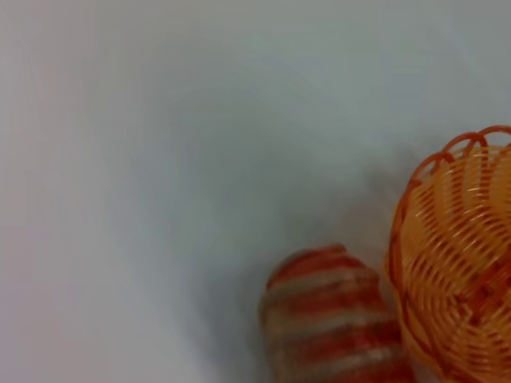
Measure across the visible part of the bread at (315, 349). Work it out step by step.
True span ≈ 5.8 cm
Edge pixels: (268, 361), (400, 330)
Apparent span = √((400 − 268)² + (361 − 330)²) = 136 px
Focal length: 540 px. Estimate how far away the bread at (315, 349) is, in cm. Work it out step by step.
Distance = focal length × true span ÷ apparent span = 540 × 5.8 ÷ 136 = 23.0 cm
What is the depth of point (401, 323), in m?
0.231
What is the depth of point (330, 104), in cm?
32.4
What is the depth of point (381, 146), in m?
0.322
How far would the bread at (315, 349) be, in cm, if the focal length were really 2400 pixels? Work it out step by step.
Distance = focal length × true span ÷ apparent span = 2400 × 5.8 ÷ 136 = 102.4 cm
